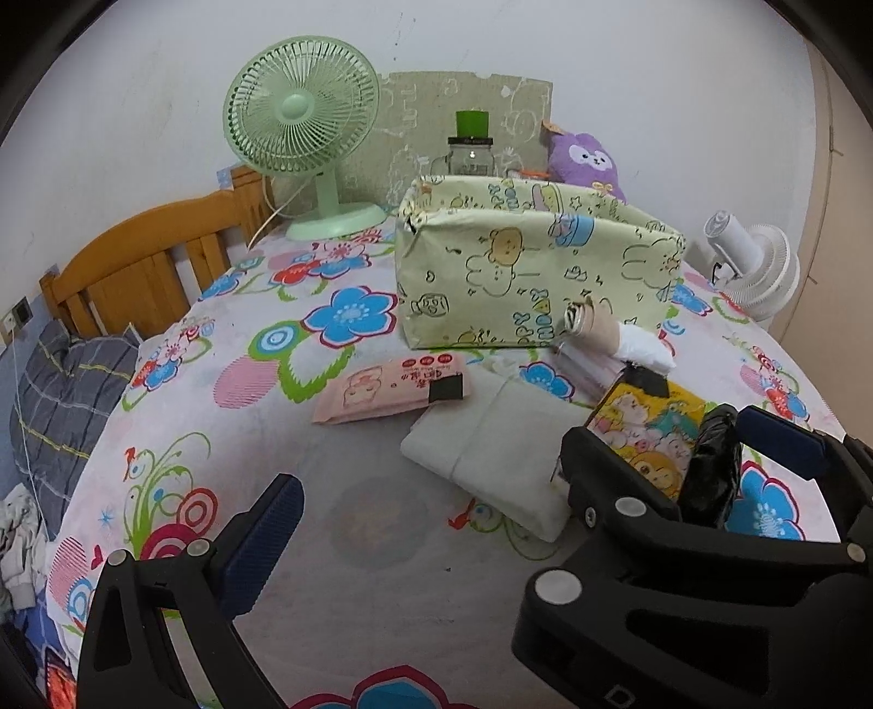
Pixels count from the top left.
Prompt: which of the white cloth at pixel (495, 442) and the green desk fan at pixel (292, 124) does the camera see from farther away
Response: green desk fan

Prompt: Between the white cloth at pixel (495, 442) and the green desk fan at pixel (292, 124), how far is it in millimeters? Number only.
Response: 435

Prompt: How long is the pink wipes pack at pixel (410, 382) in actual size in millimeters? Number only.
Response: 92

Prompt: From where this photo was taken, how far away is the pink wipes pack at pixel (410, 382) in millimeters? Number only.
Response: 183

